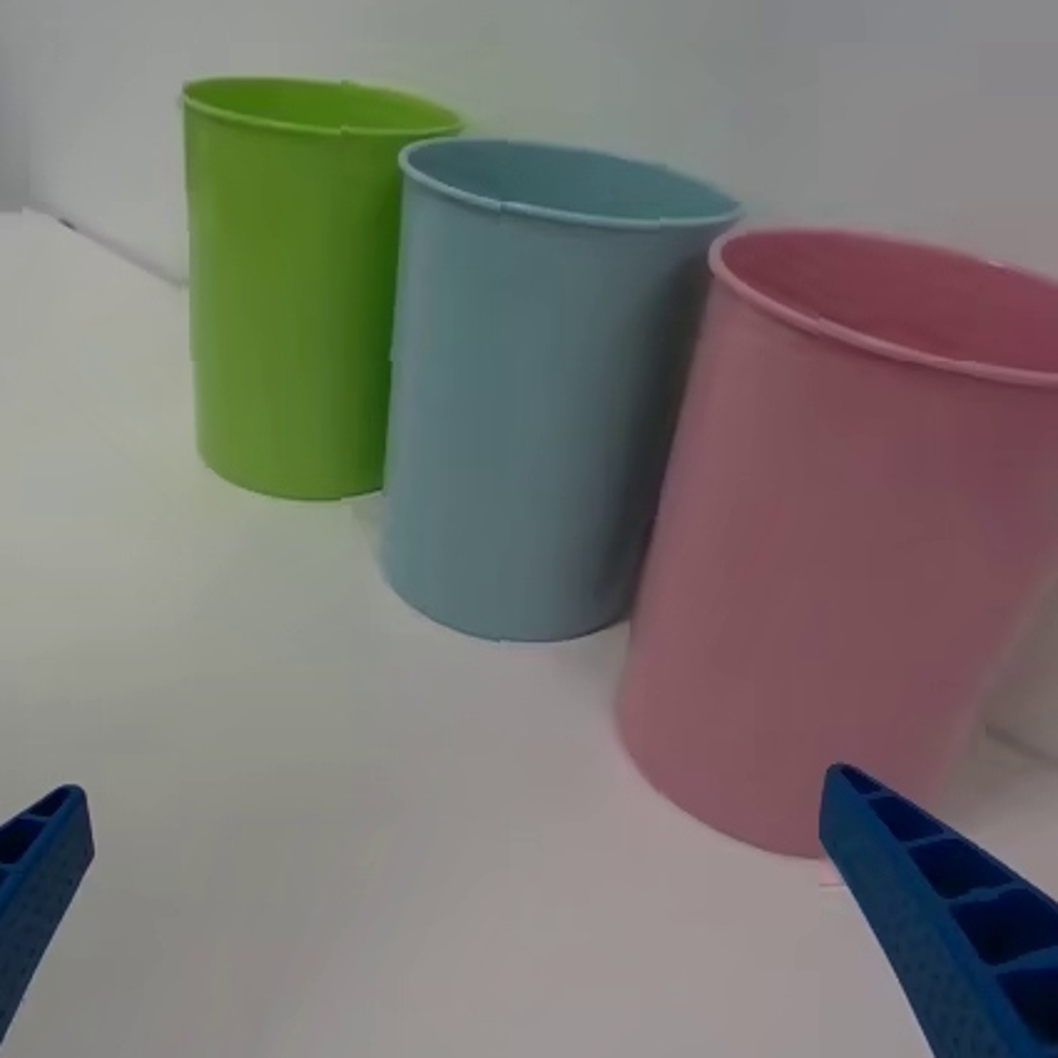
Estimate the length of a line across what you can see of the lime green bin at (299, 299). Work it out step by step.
Actual size: about 26.8 cm
Edge pixels: (323, 80), (323, 499)
Size in pixels = 499 - 80 = 419 px
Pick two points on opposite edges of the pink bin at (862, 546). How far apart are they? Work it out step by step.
Actual size: about 26.7 cm
Edge pixels: (789, 854), (921, 246)
Size in pixels = sqrt((921 - 789)^2 + (854 - 246)^2) = 622 px
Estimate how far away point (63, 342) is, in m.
0.78
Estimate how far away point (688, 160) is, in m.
0.51
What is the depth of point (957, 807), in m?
0.45
